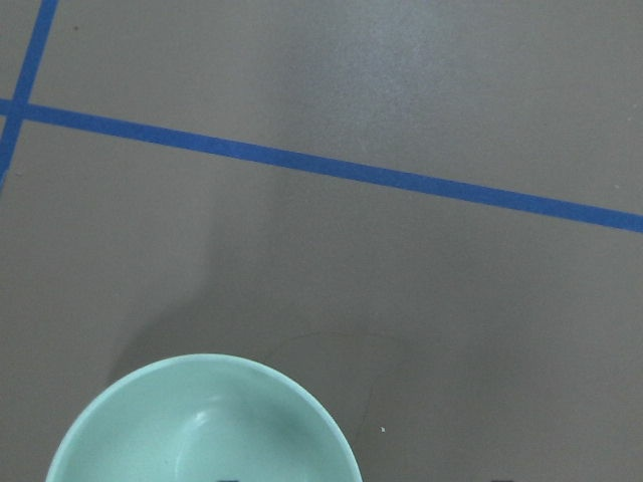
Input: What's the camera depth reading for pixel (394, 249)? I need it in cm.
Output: The depth at pixel (394, 249) is 27.3cm.
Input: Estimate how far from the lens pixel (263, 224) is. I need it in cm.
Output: Relative to the camera, pixel (263, 224) sits at a depth of 27.6cm.
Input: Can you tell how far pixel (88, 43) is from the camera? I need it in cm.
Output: Along the camera's viewing axis, pixel (88, 43) is 29.1cm out.
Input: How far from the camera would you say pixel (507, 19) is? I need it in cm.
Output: The depth at pixel (507, 19) is 29.3cm.
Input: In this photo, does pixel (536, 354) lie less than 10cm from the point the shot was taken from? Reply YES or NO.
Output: NO.
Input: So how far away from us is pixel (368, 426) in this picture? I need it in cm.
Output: Measured from the camera, pixel (368, 426) is 26.0cm away.
